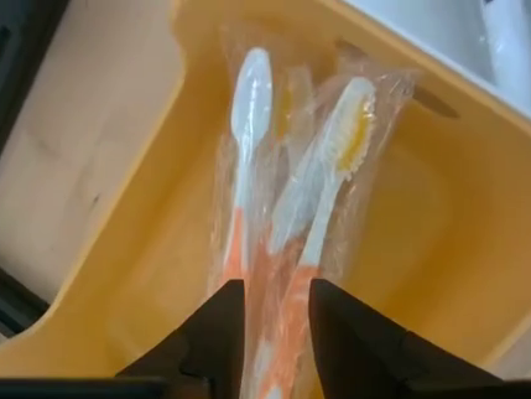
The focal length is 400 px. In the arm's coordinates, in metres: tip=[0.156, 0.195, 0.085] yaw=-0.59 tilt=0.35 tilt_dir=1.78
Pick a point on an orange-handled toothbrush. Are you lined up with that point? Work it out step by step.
Orange-handled toothbrush: pixel (324, 211)
Spot straight below the gripper: (299, 272)
Gap right in the image ≈ 0.009 m
Gap up in the image ≈ 0.021 m
Image right, in the arm's axes = (cos(yaw), sin(yaw)) = (cos(-0.59), sin(-0.59)) = (0.831, -0.556)
Image up, in the arm's axes = (-sin(yaw), cos(yaw)) = (0.556, 0.831)
Move = gap right × image right + gap up × image up = 0.009 × (0.831, -0.556) + 0.021 × (0.556, 0.831) = (0.019, 0.012) m
Goal = tip + move = (0.156, 0.195) + (0.019, 0.012) = (0.175, 0.207) m
Length of the move = √(0.019² + 0.012²) = 0.022 m
Lined up (within 0.02 m)? 0.022 ≥ 0.02, so no
